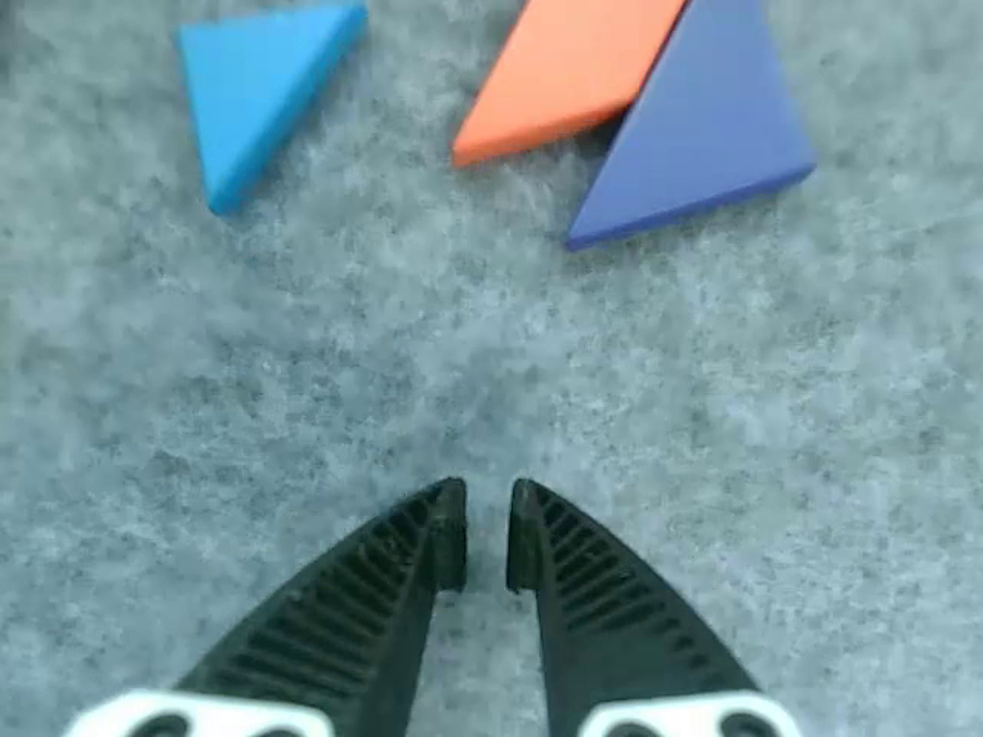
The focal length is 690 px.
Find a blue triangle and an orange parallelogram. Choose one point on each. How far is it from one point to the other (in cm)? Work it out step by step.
Blue triangle: at (261, 83), depth ~ 12.5 cm
Orange parallelogram: at (569, 68), depth ~ 12.3 cm
Gap across the image ~ 5.5 cm
Depth gap = 12.5 - 12.3 = 0.2 cm
Total distance = sqrt(gap across the image**2 + depth gap**2) = sqrt(5.5**2 + 0.2**2) = 5.5 cm
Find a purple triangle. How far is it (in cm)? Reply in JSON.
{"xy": [699, 132], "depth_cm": 12.1}
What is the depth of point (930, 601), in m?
0.124
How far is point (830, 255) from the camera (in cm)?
12.8
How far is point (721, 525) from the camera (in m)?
0.125
